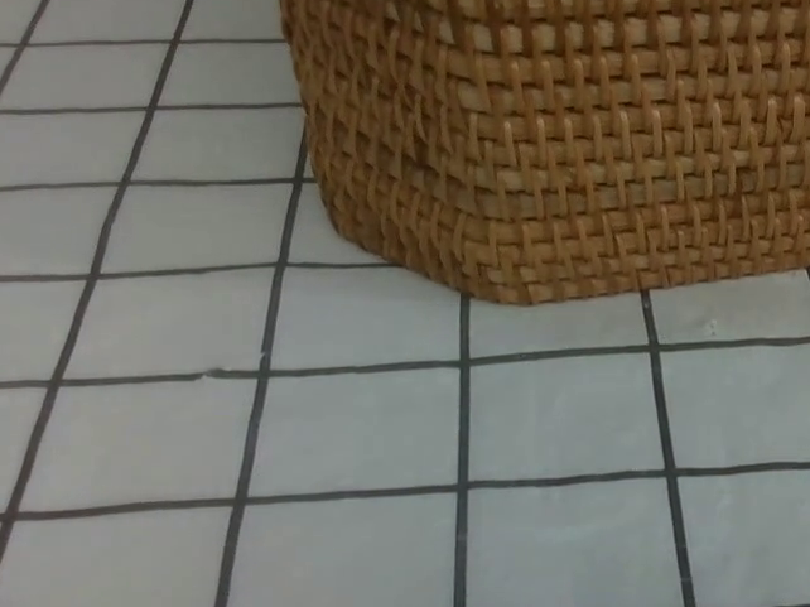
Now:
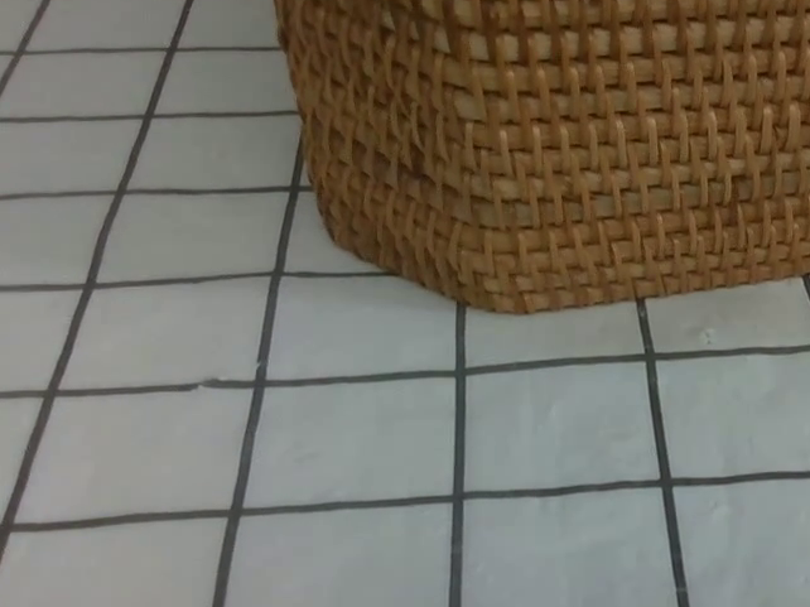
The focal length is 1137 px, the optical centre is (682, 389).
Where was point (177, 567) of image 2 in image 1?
[181, 555]
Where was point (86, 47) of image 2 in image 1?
[90, 39]
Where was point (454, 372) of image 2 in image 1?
[459, 363]
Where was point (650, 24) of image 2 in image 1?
[654, 15]
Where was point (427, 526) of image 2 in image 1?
[431, 515]
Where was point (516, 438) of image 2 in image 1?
[520, 428]
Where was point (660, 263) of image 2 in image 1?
[664, 254]
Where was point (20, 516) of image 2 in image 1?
[25, 505]
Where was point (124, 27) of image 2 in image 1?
[127, 19]
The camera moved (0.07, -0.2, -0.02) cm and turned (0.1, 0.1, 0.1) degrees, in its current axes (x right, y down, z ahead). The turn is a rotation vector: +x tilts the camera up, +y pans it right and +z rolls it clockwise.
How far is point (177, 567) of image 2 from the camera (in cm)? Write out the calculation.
In image 1: (181, 555)
Lens distortion: small
Corrected for the turn = (181, 555) rotated by (-0.1, -0.1, -0.1) degrees = (179, 558)
Shift in y = 558 - 567 = -9 px, too small to triangulate
Estimated depth: about 24.1 cm
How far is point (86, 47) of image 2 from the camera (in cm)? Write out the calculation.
In image 1: (90, 39)
Lens distortion: small
Corrected for the turn = (90, 39) rotated by (-0.1, -0.1, -0.1) degrees = (87, 42)
Shift in y = 42 - 47 = -5 px, too small to triangulate
Estimated depth: about 37.9 cm
